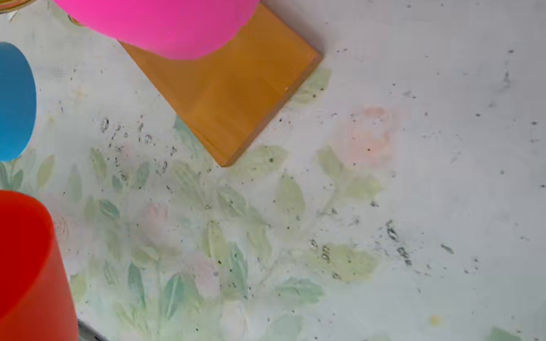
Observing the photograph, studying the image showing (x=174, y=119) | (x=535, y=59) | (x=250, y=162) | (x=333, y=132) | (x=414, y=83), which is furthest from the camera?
(x=174, y=119)

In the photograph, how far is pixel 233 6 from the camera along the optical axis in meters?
0.17

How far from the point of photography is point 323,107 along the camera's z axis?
359 millimetres

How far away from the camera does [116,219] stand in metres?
0.46

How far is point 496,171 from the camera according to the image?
0.32m

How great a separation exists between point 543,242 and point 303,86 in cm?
17.6

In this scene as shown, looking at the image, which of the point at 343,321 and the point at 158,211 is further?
the point at 158,211

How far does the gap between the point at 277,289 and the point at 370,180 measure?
11.9 cm

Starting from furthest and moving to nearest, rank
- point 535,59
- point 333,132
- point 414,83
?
point 333,132 → point 414,83 → point 535,59

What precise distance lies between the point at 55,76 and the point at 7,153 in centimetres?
28.0

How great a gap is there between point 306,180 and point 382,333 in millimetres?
119

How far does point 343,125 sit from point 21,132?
245 millimetres

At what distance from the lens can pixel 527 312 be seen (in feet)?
1.05

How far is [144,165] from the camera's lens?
0.44 metres

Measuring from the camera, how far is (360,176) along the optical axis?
352 mm

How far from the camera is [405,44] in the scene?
1.093 feet

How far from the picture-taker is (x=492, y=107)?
1.044 ft

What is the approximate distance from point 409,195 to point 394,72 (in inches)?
3.29

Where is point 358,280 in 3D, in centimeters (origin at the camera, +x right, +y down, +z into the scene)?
(6.0, 7.9, 35.9)

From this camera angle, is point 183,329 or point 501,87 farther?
point 183,329

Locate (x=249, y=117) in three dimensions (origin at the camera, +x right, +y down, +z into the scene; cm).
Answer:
(-2.2, -4.2, 36.2)

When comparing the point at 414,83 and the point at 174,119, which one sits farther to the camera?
the point at 174,119

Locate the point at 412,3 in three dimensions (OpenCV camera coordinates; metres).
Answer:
(0.091, -0.111, 0.329)
